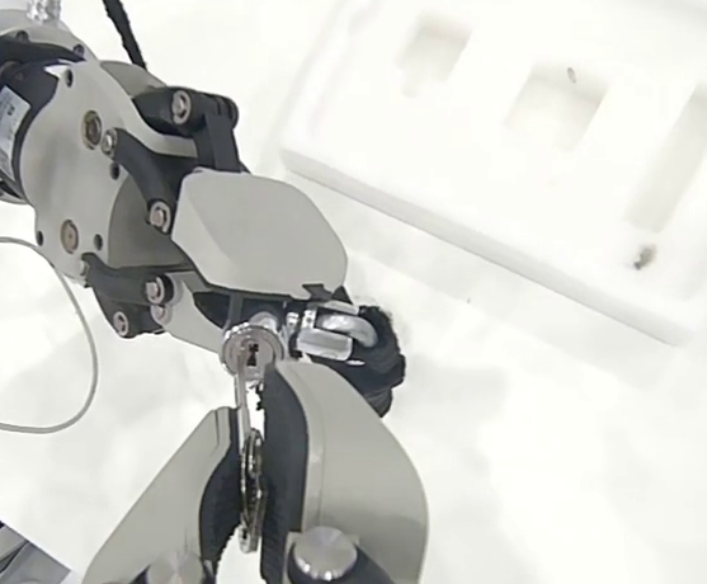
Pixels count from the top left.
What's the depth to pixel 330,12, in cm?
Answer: 50.4cm from the camera.
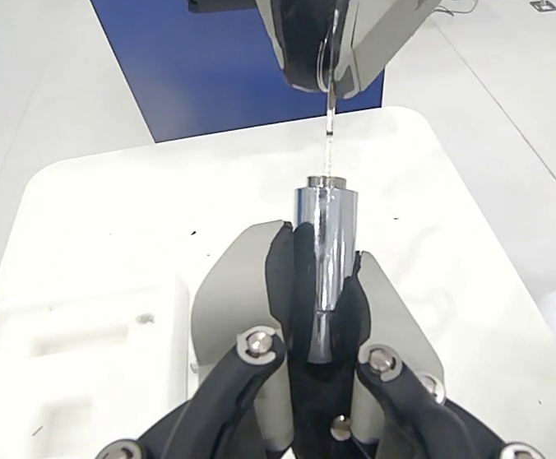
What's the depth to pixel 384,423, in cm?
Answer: 7.6cm from the camera.
